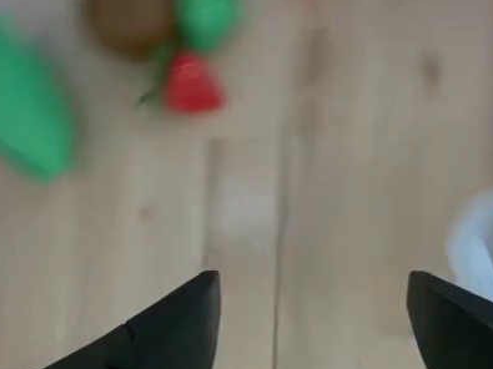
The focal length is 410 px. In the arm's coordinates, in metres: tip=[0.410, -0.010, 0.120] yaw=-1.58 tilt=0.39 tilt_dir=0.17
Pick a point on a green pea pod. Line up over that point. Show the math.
Green pea pod: pixel (9, 94)
Where the gripper would land: (321, 256)
Error right in the image: about -0.160 m
Error up in the image: about 0.084 m
Image right, in the arm's axes = (cos(yaw), sin(yaw)) = (cos(-1.58), sin(-1.58)) = (-0.009, -1.000)
Image up, in the arm's axes = (-sin(yaw), cos(yaw)) = (1.000, -0.009)
Move = error right * image right + error up * image up = -0.160 * (-0.009, -1.000) + 0.084 * (1.000, -0.009) = (0.085, 0.159) m
Goal = tip + move = (0.410, -0.010) + (0.085, 0.159) = (0.495, 0.149) m
Distance to move = sqrt(0.085^2 + 0.159^2) = 0.180 m
Lined up before the move (within 0.02 m)? 0.180 >= 0.02, so no
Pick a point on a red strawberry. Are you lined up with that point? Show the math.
Red strawberry: pixel (195, 96)
Where the gripper would land: (321, 256)
Error right in the image: about -0.069 m
Error up in the image: about 0.087 m
Image right, in the arm's axes = (cos(yaw), sin(yaw)) = (cos(-1.58), sin(-1.58)) = (-0.009, -1.000)
Image up, in the arm's axes = (-sin(yaw), cos(yaw)) = (1.000, -0.009)
Move = error right * image right + error up * image up = -0.069 * (-0.009, -1.000) + 0.087 * (1.000, -0.009) = (0.088, 0.068) m
Goal = tip + move = (0.410, -0.010) + (0.088, 0.068) = (0.498, 0.058) m
Distance to move = sqrt(0.088^2 + 0.068^2) = 0.111 m
Lined up (within 0.02 m)? 0.111 >= 0.02, so no
